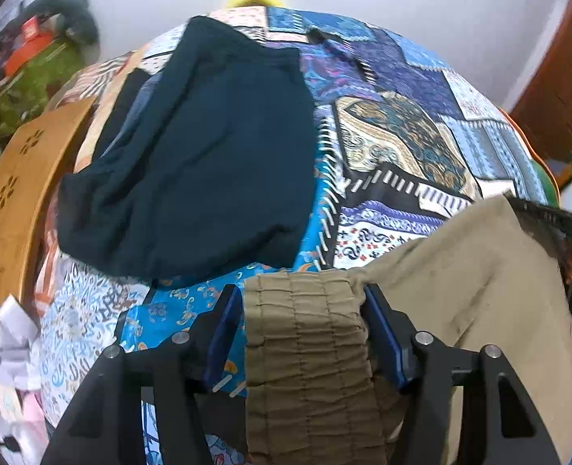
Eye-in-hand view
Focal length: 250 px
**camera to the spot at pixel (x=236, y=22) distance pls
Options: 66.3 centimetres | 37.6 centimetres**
37.6 centimetres

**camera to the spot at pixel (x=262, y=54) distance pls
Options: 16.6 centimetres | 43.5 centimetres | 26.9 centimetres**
26.9 centimetres

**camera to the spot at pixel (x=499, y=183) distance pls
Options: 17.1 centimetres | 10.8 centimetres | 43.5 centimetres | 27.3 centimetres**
27.3 centimetres

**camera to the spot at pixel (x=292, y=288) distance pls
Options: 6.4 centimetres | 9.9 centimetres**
9.9 centimetres

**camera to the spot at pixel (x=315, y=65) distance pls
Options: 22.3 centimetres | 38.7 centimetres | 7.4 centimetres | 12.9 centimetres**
38.7 centimetres

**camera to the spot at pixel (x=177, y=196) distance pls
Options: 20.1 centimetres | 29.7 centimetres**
20.1 centimetres

